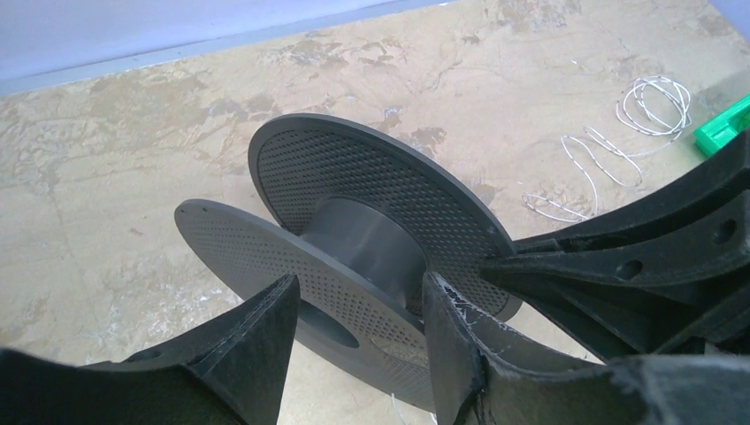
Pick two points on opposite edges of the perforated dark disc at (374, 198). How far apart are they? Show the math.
Actual span ~ 15.4 cm
Opposite edges: (249, 147), (510, 254)
Span in pixels = sqrt((510 - 249)**2 + (254 - 147)**2) = 282 px
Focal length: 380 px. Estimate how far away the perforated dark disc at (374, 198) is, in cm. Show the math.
Depth = focal length * actual span / span in pixels = 380 * 15.4 / 282 = 20.8 cm
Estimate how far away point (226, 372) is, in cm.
7.1
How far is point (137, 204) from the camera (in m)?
0.35
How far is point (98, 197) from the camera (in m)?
0.34
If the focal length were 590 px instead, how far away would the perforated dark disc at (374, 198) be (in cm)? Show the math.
Depth = focal length * actual span / span in pixels = 590 * 15.4 / 282 = 32.2 cm
